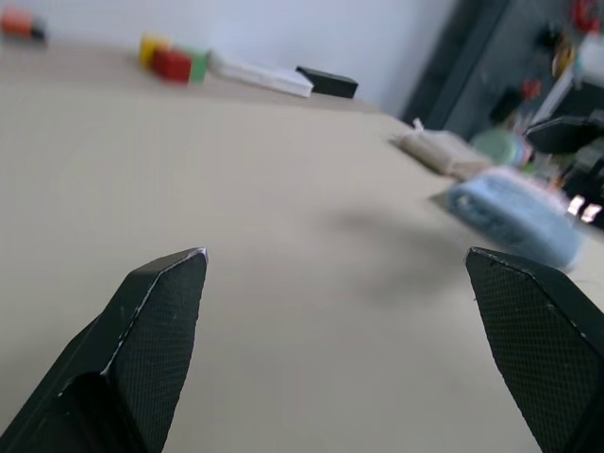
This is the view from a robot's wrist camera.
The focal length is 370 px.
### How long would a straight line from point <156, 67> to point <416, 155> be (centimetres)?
Around 44cm.

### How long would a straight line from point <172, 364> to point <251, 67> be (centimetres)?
Around 68cm.

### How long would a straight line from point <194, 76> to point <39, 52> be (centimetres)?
Around 20cm.

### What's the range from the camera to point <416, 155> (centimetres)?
Maybe 65cm.

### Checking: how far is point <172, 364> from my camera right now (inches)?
That's 3in.

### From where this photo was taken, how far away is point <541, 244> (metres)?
About 0.43m.

